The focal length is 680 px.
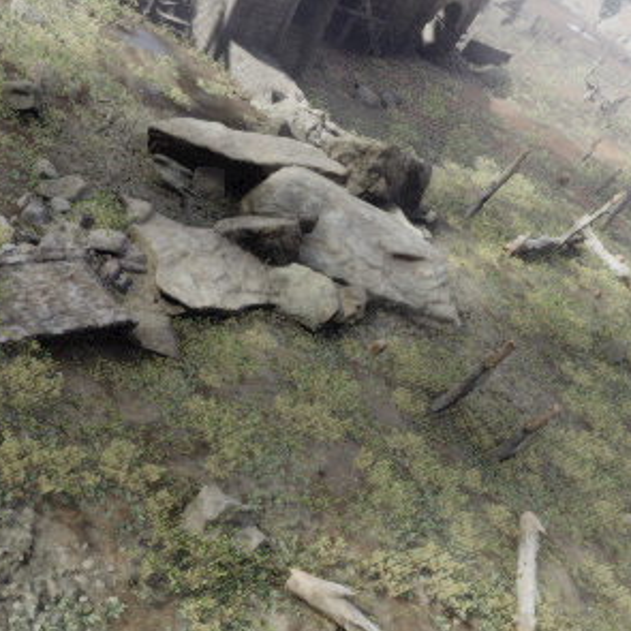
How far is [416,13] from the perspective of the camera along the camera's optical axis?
153 feet

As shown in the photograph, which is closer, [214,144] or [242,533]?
[242,533]

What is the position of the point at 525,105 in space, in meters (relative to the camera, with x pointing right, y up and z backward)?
(13.13, 13.11, -53.70)

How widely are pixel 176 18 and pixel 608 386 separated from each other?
21.2 meters

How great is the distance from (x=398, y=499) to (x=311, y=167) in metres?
11.4

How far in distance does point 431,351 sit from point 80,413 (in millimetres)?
10730

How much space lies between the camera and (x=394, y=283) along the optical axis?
64.7 feet

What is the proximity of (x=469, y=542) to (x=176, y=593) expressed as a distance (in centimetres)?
603

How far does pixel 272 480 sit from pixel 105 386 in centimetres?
333

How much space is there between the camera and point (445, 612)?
10.8 metres

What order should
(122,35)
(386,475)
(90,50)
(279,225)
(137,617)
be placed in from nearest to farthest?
(137,617), (386,475), (279,225), (90,50), (122,35)

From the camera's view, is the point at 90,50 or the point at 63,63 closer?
the point at 63,63

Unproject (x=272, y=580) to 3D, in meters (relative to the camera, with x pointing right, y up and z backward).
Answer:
(-0.61, -3.97, -9.79)

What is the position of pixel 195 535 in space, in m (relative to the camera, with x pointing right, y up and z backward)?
(-1.76, -3.26, -9.65)

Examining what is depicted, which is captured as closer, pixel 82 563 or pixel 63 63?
pixel 82 563

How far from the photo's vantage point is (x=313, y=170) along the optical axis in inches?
830

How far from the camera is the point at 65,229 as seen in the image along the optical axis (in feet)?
45.4

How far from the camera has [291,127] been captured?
2632 centimetres

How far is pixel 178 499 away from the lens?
10.3m

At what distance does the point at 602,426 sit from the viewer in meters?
21.1

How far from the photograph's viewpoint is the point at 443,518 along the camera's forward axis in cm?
1315

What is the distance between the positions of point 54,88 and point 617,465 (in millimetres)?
17967

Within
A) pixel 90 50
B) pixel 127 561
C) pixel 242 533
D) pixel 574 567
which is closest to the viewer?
pixel 127 561
